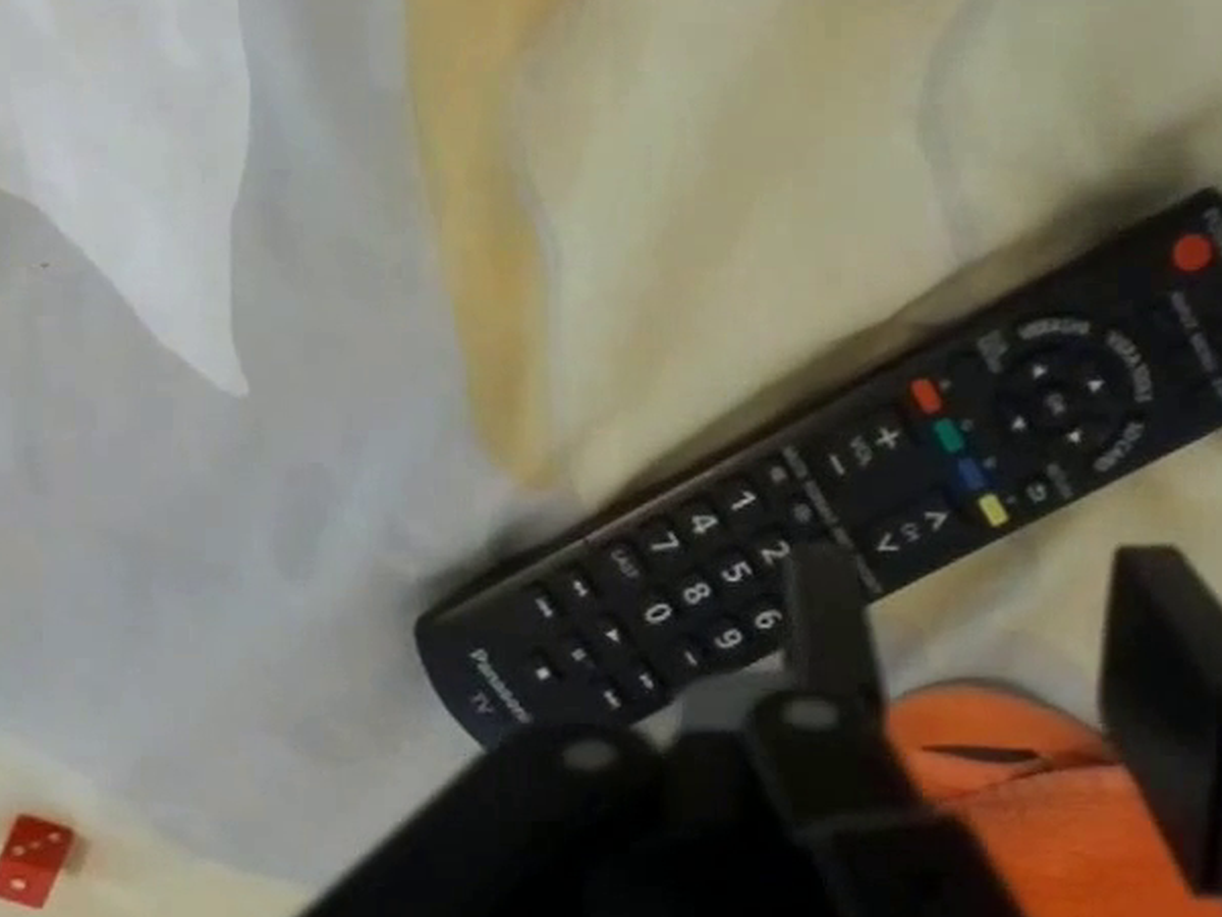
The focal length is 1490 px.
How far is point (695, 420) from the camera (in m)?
0.339
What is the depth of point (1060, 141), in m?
0.317
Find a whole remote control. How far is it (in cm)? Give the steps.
Location: (864, 461)
Endpoints: (815, 397), (907, 583)
Size in pixels = sqrt((907 - 815)^2 + (583 - 397)^2) = 208 px
Real size ≈ 4.9 cm
Depth = focal length * real size / size in pixels = 1490 * 4.9 / 208 = 35.1 cm
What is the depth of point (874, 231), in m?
0.324
